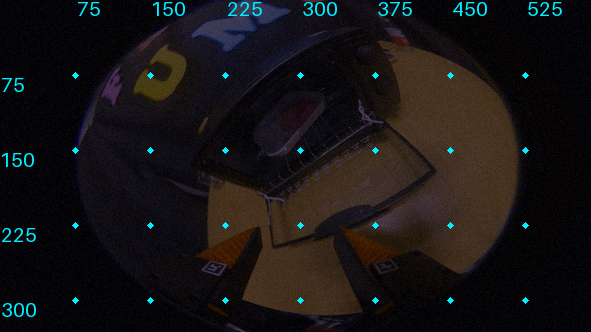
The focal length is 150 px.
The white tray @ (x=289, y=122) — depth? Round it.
Roughly 30 cm.

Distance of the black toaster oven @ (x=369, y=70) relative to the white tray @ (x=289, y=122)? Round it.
Around 20 cm.

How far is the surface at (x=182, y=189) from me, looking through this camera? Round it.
It's about 60 cm away.

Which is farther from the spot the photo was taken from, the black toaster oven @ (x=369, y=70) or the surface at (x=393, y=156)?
The surface at (x=393, y=156) is more distant.

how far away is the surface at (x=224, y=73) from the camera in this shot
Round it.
41 cm from the camera.

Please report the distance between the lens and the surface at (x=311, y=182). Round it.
It's about 27 cm away.

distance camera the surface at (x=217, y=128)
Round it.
That's 16 cm.

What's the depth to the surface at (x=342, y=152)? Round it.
Close to 25 cm.

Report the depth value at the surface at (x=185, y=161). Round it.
Its depth is about 65 cm.

